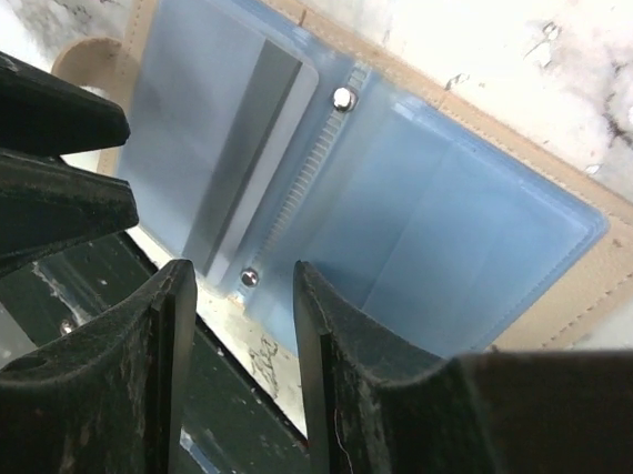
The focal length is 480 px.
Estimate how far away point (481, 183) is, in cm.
11.7
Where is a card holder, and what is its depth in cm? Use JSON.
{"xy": [461, 234], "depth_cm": 12.6}
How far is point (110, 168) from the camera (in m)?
0.195
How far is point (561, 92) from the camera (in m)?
0.106
